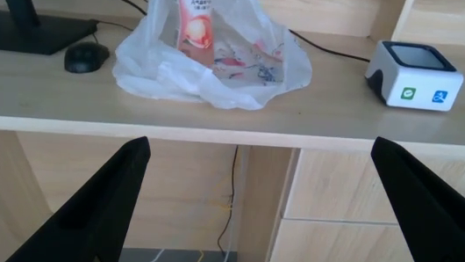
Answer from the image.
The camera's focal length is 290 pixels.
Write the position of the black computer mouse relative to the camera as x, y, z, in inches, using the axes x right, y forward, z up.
(-9.7, 17.7, 6.5)

